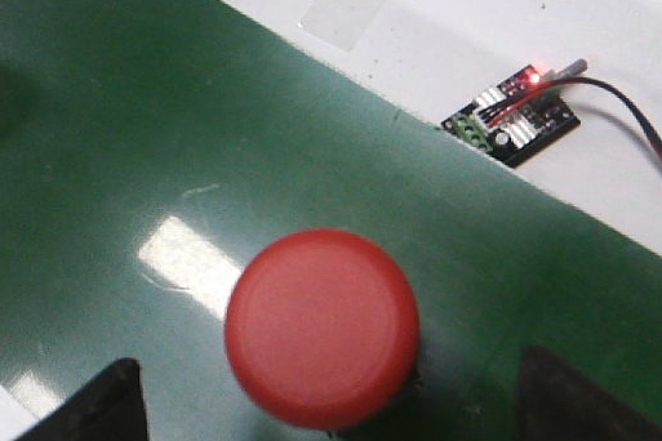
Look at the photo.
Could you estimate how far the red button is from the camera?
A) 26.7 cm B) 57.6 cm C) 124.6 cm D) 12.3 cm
D) 12.3 cm

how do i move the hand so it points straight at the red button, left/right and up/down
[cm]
Left by 0.4 cm; up by 1.2 cm

